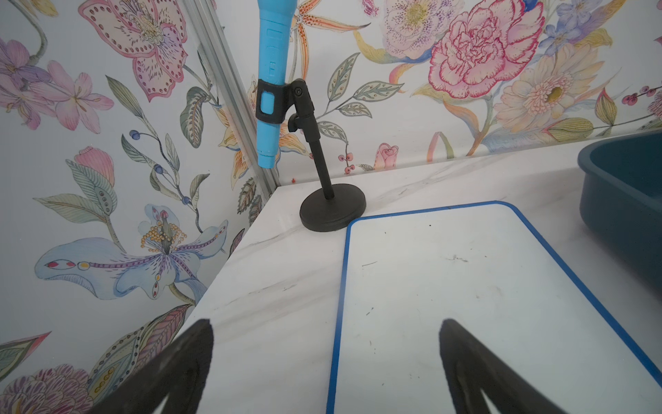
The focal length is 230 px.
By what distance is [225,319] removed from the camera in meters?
0.262

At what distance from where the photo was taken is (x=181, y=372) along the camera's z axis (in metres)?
0.076

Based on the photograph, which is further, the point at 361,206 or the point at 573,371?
the point at 361,206

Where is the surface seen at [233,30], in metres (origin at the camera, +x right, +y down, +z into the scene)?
(-0.172, -0.291, 0.420)

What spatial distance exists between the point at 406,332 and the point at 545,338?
0.099 m

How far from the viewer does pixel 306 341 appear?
0.218m

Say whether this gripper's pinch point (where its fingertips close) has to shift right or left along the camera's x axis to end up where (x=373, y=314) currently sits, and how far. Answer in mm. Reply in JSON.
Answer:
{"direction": "right", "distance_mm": 43}

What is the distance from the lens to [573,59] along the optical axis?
0.353 meters

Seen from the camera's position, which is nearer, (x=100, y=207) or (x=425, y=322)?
(x=425, y=322)

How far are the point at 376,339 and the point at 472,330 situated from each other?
0.078 meters

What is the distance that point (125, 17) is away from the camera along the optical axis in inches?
11.70

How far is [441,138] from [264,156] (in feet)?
1.100

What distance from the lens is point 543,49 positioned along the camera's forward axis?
1.158ft

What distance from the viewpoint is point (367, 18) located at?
14.81 inches

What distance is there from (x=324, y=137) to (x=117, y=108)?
32.6 centimetres

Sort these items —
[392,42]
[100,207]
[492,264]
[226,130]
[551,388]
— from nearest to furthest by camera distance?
[551,388]
[492,264]
[100,207]
[392,42]
[226,130]

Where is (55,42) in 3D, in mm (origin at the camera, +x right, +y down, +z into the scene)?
(-275, -151, 233)

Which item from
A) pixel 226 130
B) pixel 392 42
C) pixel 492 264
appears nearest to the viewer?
pixel 492 264

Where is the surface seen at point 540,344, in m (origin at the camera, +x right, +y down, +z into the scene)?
(0.156, 0.098, 0.169)

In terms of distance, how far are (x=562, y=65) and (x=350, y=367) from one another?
504 millimetres

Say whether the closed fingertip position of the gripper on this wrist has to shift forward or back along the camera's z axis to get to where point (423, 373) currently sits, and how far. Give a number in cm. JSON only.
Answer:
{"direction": "forward", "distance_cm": 7.9}

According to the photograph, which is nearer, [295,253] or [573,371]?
[573,371]

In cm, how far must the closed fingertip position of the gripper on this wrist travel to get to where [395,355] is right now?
12.7

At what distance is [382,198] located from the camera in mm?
379

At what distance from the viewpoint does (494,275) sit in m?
0.222

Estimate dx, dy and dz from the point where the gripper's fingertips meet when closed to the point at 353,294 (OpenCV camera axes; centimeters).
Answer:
(2.6, 4.1, 15.0)

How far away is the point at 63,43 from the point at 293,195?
337 mm
